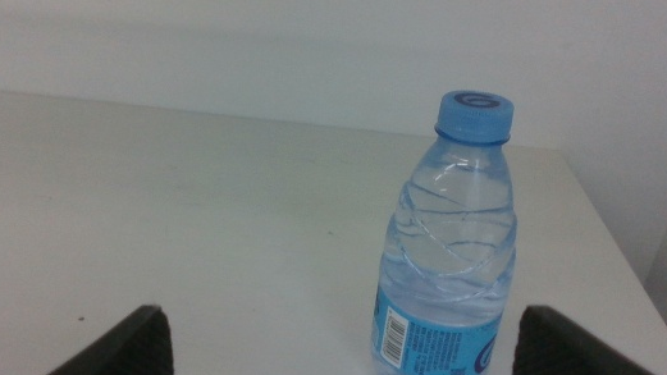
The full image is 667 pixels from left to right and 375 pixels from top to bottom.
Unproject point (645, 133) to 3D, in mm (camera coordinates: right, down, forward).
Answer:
(334, -57, 639)

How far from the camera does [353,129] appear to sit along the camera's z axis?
658 millimetres

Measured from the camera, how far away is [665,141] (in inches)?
25.23

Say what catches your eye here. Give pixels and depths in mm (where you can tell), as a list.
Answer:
- table (137, 215): 453 mm
- water bottle (451, 254)

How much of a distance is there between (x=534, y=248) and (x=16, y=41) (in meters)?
0.57

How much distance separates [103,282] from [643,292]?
37.7cm

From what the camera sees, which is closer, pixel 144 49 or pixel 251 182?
pixel 251 182

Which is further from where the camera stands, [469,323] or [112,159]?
[112,159]

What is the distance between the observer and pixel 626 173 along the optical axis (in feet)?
2.17

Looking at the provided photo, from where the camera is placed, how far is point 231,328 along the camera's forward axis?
34.7 centimetres

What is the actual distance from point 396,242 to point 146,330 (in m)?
0.19

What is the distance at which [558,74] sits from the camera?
61.7cm

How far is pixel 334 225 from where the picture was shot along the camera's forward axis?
468 mm

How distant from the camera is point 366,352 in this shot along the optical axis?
13.42 inches

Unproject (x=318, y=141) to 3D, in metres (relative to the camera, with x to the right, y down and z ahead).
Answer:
(-0.017, -0.050, 0.622)

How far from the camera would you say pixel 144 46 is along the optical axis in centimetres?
61.8

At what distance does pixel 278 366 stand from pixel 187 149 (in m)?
0.31

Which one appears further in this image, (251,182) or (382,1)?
(382,1)
